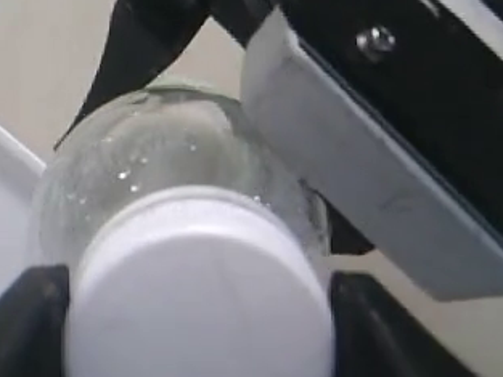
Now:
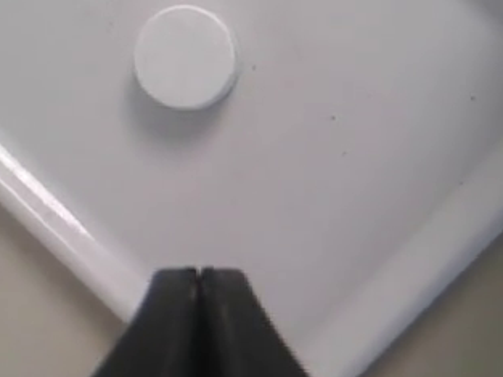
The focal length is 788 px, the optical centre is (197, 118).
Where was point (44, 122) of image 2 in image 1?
out of view
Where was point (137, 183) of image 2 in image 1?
out of view
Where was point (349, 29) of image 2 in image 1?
out of view
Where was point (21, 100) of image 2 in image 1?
out of view
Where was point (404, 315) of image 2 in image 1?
out of view
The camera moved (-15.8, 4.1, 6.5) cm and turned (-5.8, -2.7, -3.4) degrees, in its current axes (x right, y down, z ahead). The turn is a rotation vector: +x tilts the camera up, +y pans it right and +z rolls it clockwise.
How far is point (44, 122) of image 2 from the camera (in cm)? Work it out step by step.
In image 1: out of view, so can't triangulate
Depth ≈ 31.5 cm
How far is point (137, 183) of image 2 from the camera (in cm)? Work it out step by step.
In image 1: out of view, so can't triangulate
Depth ≈ 30.9 cm
